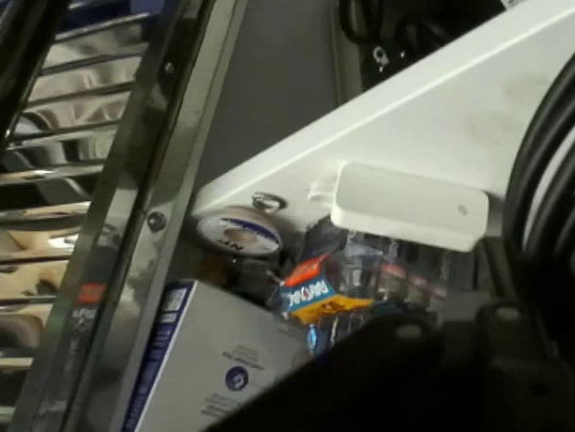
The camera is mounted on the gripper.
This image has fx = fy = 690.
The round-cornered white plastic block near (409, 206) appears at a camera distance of 30.4 centimetres.
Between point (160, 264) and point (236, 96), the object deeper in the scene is point (236, 96).
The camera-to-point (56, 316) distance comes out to 34.5 centimetres.
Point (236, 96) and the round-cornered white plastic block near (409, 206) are 21.0 centimetres apart.
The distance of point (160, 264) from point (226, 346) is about 5.6 centimetres.
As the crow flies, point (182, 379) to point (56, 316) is 6.4 centimetres.
